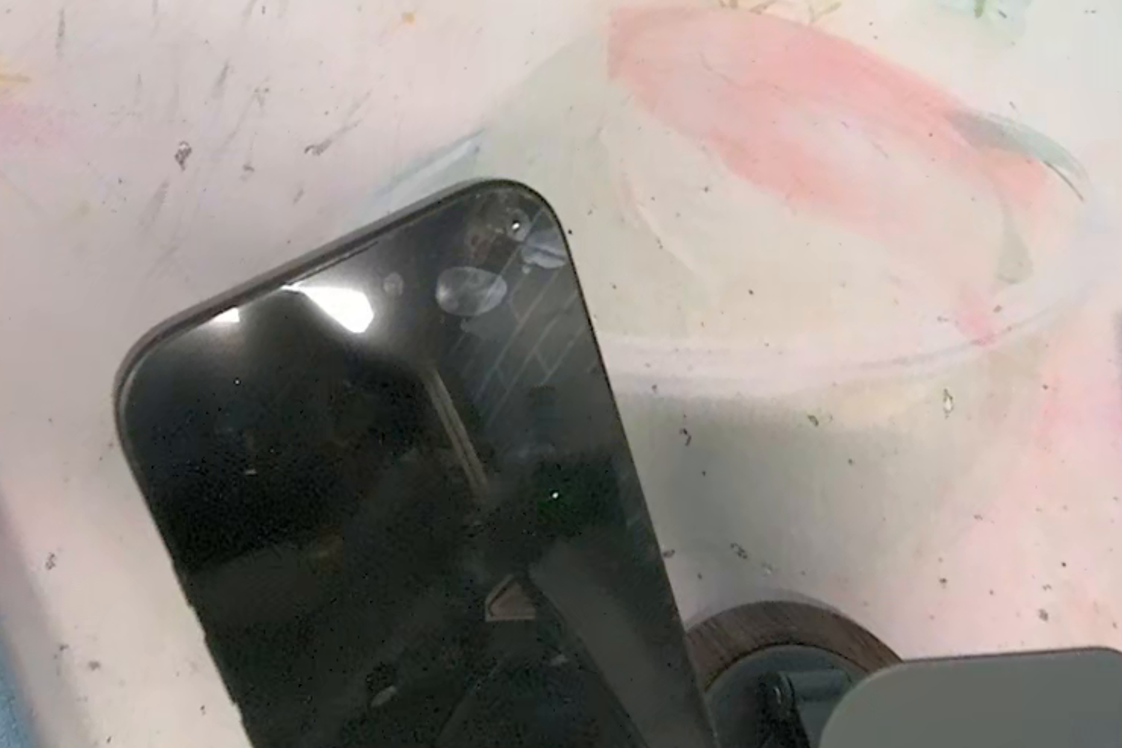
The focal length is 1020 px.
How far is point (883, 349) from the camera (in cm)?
33.4
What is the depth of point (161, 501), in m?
0.14
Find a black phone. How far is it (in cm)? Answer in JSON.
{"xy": [372, 416], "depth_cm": 15.1}
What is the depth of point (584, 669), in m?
0.17
